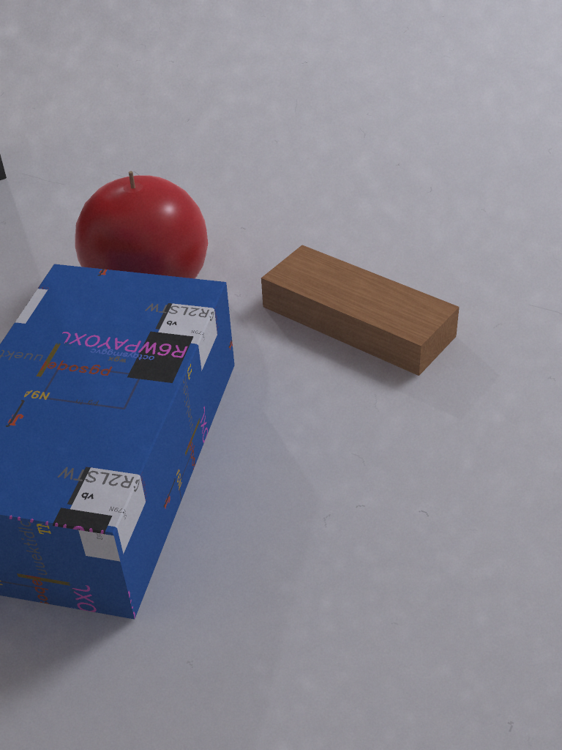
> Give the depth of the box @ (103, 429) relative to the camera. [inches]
Somewhere near 17.4 inches.
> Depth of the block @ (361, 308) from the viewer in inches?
The camera is 22.1 inches from the block @ (361, 308).
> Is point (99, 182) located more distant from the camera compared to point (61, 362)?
Yes.
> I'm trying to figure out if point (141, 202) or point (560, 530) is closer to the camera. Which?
That would be point (560, 530).
